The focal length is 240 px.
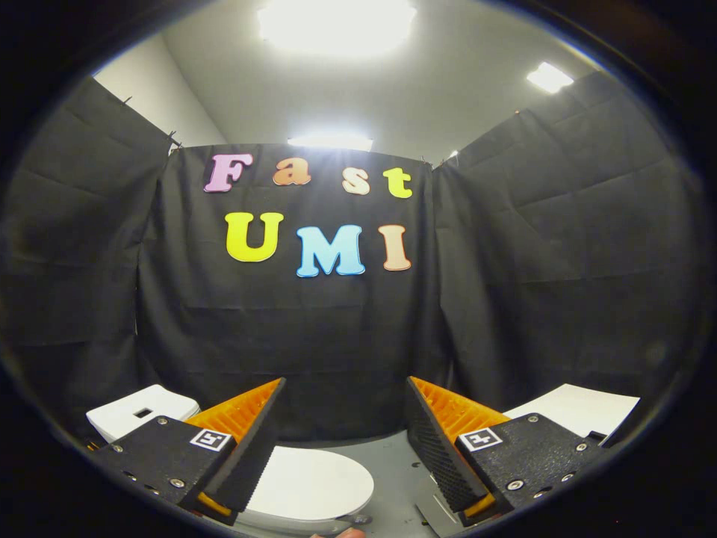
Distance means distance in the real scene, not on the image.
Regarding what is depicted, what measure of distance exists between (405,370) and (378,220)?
978mm

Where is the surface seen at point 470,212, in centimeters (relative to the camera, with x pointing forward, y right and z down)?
(115.3, 58.0, -34.1)

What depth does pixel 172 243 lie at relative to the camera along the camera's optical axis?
102.6cm

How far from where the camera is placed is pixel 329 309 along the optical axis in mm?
1202

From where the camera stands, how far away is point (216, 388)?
37.32 inches

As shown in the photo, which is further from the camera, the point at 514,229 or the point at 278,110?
the point at 278,110

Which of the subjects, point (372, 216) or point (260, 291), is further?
point (372, 216)

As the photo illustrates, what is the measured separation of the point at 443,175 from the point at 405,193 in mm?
299

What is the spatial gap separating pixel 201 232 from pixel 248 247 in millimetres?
299

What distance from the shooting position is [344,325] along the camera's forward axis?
1.20 metres

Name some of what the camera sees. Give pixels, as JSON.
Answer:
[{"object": "toilet lid", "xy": [310, 486]}, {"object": "flat white panel", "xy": [579, 408]}, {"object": "white boxy tank", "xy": [143, 411]}]

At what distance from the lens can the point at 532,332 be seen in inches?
27.38

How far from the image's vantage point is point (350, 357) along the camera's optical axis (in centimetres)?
116.2

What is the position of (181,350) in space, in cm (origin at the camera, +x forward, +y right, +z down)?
(94.0, -90.4, 46.2)

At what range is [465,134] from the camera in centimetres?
239.6

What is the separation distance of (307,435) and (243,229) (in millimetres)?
1328

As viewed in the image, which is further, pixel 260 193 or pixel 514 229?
pixel 260 193

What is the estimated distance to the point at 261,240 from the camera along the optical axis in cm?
122.7
